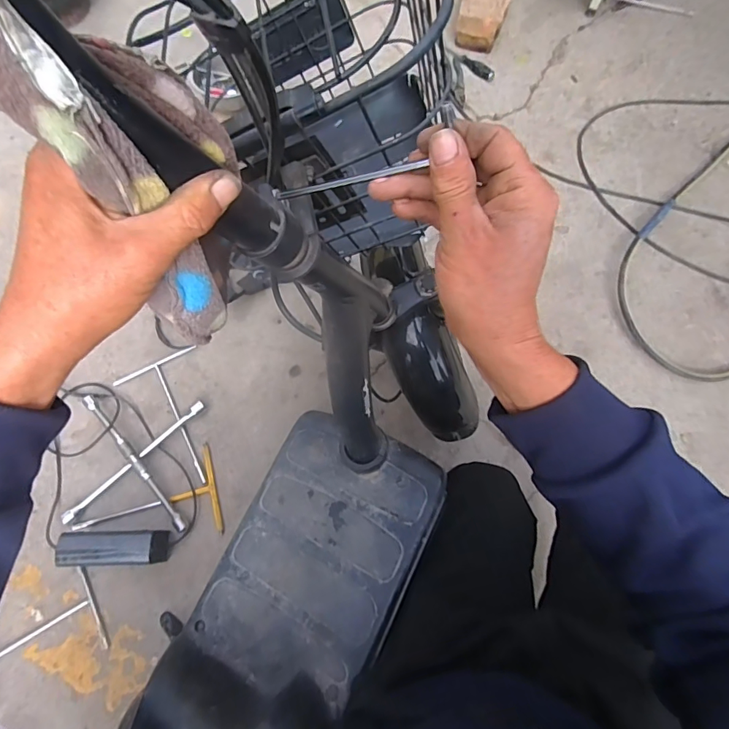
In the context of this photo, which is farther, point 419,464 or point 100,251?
point 419,464

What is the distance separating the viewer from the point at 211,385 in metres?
0.965

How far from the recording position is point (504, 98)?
1.229 m

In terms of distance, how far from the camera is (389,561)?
0.609 metres

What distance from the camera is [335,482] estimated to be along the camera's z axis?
2.187 ft

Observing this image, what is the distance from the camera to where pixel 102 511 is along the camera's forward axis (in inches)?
33.95

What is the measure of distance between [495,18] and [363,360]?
1249 millimetres

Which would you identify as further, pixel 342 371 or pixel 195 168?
pixel 342 371

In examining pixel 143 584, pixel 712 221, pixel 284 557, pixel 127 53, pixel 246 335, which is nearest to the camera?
pixel 127 53

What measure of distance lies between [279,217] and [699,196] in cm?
126.5

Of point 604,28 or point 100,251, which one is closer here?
point 100,251

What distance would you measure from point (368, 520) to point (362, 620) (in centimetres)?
12.0

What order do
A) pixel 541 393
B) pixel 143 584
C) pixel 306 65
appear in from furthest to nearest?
pixel 143 584
pixel 306 65
pixel 541 393

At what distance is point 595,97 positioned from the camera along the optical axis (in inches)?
48.07

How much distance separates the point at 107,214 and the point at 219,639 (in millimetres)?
597

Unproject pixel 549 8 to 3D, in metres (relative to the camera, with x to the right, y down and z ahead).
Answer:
(0.536, -1.053, 1.324)

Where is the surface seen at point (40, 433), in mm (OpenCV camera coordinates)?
(-174, 36, 227)

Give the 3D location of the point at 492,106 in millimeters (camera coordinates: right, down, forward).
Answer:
(339, -709, 1224)

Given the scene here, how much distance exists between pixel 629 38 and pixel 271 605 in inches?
65.57

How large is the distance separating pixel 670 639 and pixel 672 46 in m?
1.579

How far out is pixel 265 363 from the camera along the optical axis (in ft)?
3.242

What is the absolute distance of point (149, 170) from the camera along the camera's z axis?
0.187 meters

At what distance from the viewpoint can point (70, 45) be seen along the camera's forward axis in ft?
0.495
